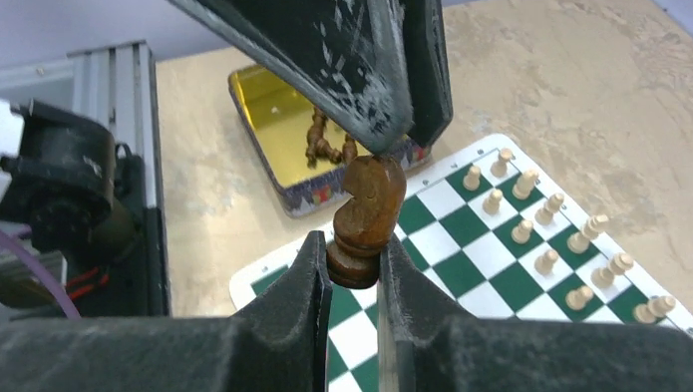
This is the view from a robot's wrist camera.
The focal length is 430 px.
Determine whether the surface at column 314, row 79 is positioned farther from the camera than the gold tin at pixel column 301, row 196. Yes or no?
No
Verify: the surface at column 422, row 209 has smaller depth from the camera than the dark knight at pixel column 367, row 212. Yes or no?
No
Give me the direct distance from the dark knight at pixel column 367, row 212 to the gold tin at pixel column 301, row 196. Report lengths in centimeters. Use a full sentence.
The segment joining the dark knight at pixel column 367, row 212 and the gold tin at pixel column 301, row 196 has a length of 29.5 cm.
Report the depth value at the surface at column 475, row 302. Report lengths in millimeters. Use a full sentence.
Looking through the camera, the surface at column 475, row 302 is about 381 mm away.
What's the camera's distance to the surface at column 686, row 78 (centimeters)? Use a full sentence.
The z-distance from the camera to the surface at column 686, row 78 is 52.7 cm.
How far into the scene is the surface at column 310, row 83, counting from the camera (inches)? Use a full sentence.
The surface at column 310, row 83 sits 4.3 in from the camera.
